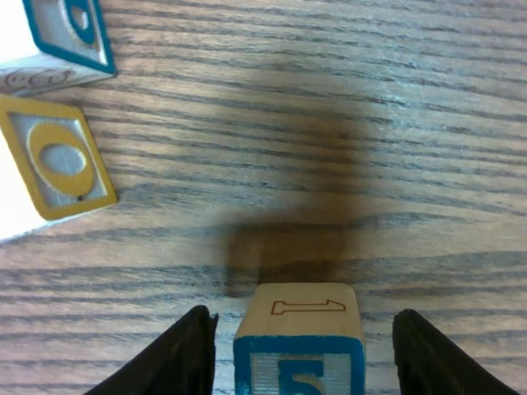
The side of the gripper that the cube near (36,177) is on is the left.
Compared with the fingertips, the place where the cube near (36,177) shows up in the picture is higher.
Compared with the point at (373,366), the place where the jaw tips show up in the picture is higher.
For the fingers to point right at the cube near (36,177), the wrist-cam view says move up.
